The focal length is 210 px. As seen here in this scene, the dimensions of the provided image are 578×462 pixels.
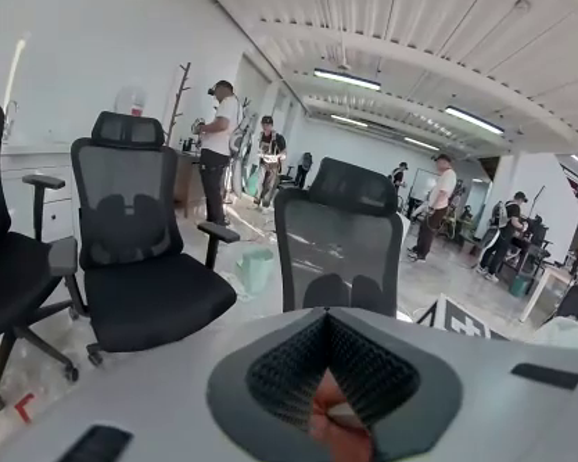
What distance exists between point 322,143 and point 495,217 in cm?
413.2

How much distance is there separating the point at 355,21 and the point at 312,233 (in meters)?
2.923

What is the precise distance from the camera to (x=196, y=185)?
8.165 feet

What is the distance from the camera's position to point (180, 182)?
94.02 inches

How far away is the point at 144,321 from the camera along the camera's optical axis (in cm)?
58.1

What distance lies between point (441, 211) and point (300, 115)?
4165 millimetres

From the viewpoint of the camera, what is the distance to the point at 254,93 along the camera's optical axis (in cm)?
372.6

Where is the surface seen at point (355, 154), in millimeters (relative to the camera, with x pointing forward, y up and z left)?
(4695, 1857, -1595)

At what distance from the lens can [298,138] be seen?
16.489 ft

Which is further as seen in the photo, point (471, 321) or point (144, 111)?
point (144, 111)

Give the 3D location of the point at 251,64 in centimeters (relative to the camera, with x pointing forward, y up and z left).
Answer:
(316.9, 299.9, 78.9)

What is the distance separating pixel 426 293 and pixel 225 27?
4.367 m

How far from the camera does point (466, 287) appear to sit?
2.318 m

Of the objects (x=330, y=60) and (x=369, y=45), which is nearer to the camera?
(x=369, y=45)

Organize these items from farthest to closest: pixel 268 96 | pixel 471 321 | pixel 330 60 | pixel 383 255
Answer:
pixel 268 96
pixel 330 60
pixel 383 255
pixel 471 321

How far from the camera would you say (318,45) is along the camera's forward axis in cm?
260.7

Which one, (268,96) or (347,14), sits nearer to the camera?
(347,14)

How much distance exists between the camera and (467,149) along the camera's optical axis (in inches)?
144.14

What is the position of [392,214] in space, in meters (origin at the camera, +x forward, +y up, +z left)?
(0.771, 0.062, -0.415)

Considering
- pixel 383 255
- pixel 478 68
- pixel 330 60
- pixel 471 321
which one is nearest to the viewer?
pixel 471 321

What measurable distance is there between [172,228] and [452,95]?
4376mm

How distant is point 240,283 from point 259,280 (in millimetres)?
173

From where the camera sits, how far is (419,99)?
3.213m
